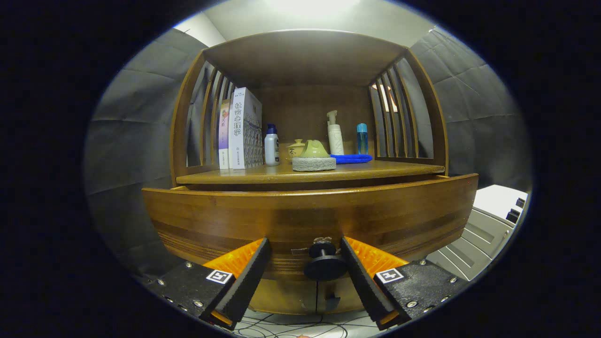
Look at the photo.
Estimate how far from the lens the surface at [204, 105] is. 0.291 m.
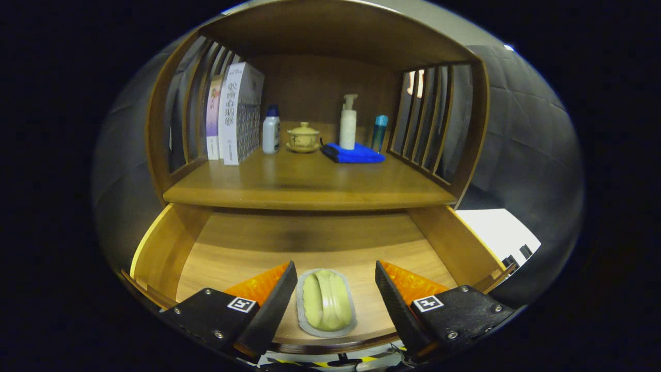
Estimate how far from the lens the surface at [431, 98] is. 0.323 m.
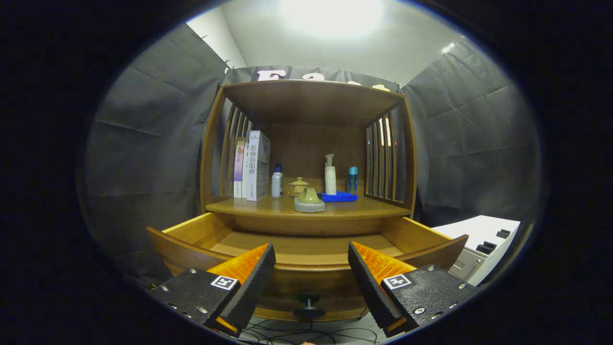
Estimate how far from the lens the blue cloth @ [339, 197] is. 0.518 m.
